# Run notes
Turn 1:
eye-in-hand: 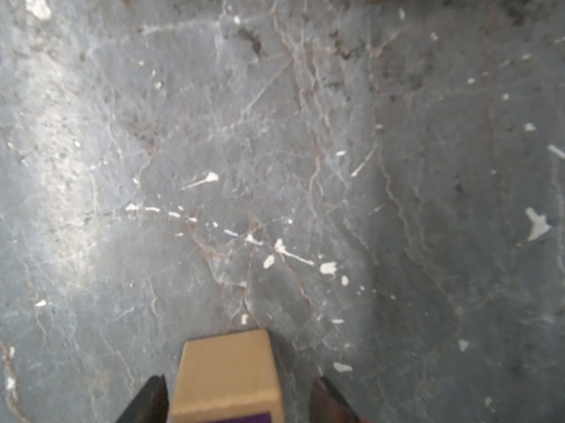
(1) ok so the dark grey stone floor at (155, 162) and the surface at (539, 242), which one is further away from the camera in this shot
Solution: the surface at (539, 242)
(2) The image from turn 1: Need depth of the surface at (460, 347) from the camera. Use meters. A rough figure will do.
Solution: 0.12 metres
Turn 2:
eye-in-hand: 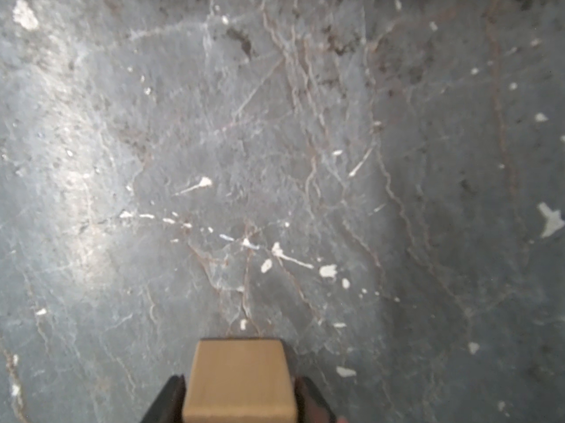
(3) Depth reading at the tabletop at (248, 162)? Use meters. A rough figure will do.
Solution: 0.09 metres
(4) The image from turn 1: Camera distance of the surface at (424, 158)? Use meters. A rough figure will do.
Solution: 0.10 metres
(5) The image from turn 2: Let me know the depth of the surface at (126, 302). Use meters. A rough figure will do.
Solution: 0.09 metres
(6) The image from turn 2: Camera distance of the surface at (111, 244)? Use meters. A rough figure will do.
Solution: 0.09 metres
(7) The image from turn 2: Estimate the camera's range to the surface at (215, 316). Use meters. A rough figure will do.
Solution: 0.10 metres
